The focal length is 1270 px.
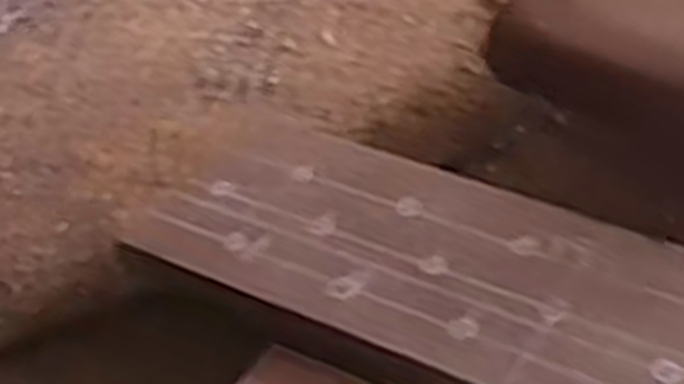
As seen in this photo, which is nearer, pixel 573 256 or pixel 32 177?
pixel 573 256

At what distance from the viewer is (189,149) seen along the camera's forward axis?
54.62 inches

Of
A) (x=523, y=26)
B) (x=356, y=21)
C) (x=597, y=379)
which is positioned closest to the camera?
(x=597, y=379)

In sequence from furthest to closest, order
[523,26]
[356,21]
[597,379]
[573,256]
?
1. [356,21]
2. [523,26]
3. [573,256]
4. [597,379]

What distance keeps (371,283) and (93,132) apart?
530mm

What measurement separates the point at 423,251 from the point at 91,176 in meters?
0.460

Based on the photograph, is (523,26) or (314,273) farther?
(523,26)

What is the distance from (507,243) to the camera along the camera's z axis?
1.049m

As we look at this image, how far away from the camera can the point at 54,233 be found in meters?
1.286

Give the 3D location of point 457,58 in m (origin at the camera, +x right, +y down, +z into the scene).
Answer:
(0.129, -0.150, 1.413)

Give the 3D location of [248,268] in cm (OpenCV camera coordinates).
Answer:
(-7.7, 6.3, 105.3)

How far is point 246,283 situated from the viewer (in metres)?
1.042

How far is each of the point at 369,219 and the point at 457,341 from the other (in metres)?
0.162

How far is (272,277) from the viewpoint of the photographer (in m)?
1.043

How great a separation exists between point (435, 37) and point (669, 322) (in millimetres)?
582

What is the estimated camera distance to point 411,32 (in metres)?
1.465

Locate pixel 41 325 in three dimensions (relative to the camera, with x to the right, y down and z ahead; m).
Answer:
(-0.271, 0.121, 1.168)

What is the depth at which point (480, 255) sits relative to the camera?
1042 mm

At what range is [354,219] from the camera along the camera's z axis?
107.7 cm

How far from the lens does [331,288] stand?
102.1 cm

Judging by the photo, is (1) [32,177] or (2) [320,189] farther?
(1) [32,177]

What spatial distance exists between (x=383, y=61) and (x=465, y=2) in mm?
159

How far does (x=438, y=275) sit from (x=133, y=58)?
0.637 metres
